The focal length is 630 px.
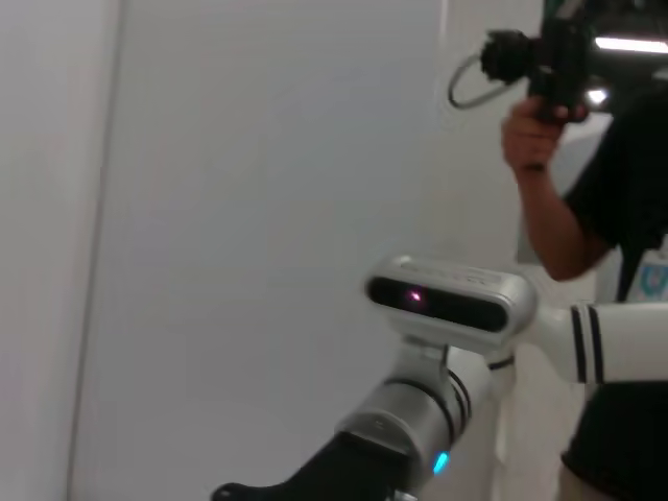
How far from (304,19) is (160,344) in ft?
1.356

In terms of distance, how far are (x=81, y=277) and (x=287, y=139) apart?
11.21 inches

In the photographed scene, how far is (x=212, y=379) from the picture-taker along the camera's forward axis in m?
0.746

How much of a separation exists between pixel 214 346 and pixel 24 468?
0.744ft

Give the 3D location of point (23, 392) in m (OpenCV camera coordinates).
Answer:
(-0.300, 0.139, 0.636)

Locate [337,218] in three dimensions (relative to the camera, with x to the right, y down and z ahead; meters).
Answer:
(0.012, -0.040, 0.723)

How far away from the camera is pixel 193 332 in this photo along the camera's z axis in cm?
74.8

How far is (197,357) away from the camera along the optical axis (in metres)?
0.748

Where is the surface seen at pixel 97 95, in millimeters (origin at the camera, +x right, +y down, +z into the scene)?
(-260, -179, 728)

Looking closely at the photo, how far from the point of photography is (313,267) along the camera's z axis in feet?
2.386

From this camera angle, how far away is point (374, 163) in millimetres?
716

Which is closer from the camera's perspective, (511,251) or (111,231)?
(111,231)

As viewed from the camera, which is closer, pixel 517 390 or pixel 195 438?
pixel 195 438

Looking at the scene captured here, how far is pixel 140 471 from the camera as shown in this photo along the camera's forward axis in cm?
75.7

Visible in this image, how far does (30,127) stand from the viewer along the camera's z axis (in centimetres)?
60.1

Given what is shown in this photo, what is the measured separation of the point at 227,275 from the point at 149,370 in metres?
0.146

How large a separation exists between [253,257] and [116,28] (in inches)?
12.41

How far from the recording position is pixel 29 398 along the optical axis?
0.649 m

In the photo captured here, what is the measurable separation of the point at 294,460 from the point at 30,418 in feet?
0.935

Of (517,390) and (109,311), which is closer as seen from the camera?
(109,311)

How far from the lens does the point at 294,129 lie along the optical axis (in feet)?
2.397
